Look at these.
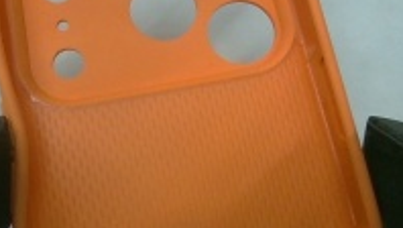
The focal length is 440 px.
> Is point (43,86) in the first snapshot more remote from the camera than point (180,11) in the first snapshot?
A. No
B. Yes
A. No
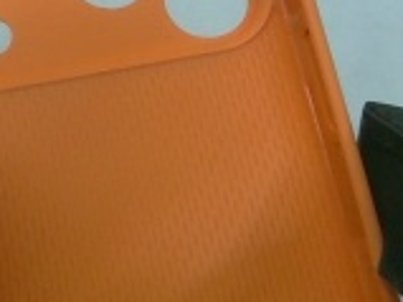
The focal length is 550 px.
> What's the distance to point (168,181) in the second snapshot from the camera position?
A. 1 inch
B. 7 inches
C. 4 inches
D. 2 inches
C. 4 inches
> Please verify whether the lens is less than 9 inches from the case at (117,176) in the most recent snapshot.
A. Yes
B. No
A. Yes
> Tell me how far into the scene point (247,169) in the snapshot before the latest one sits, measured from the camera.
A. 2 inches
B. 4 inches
B. 4 inches
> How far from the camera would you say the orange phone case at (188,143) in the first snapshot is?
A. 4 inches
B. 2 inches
A. 4 inches
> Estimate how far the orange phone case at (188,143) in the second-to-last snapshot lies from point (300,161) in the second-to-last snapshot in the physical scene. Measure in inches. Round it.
1 inch
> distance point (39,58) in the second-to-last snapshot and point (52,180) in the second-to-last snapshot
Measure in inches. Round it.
1 inch
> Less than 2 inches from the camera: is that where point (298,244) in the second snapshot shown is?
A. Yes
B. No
B. No
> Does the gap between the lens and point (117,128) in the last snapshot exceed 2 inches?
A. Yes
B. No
A. Yes
